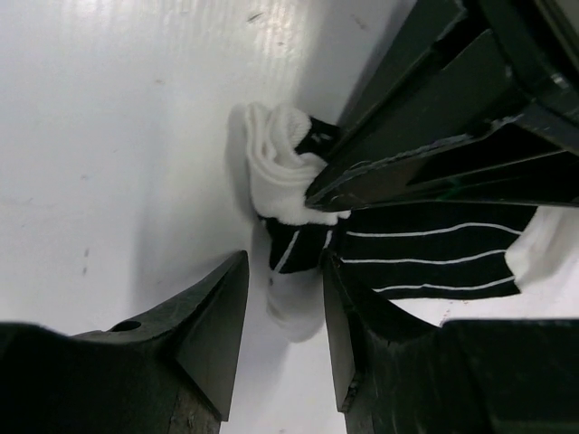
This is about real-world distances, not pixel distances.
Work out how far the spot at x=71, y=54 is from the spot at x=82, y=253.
69 millimeters
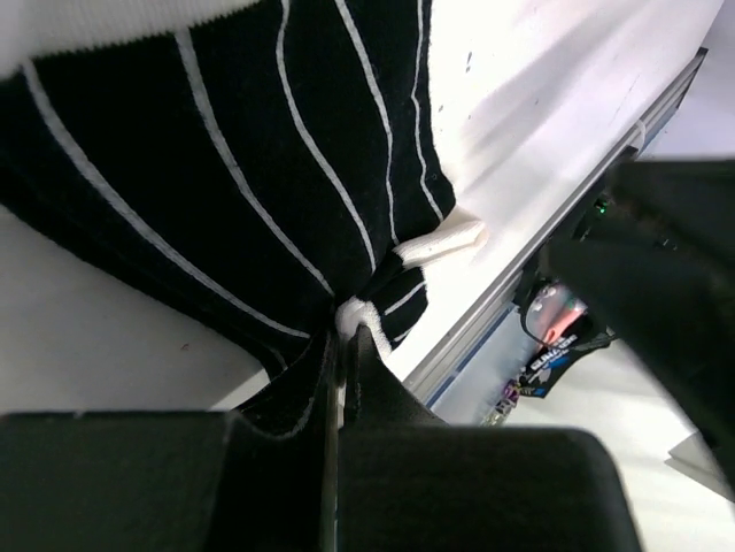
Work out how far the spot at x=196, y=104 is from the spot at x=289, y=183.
30 millimeters
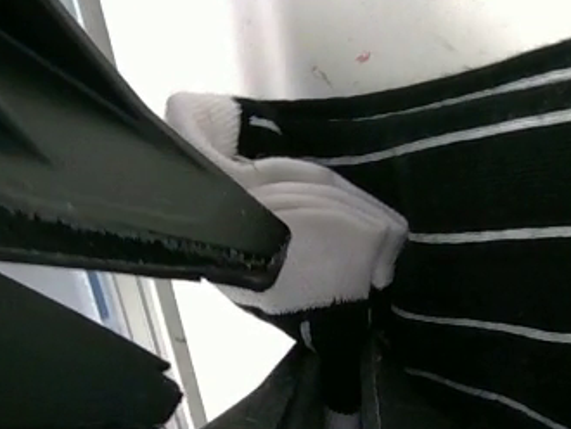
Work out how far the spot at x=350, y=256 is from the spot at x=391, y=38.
41 millimeters
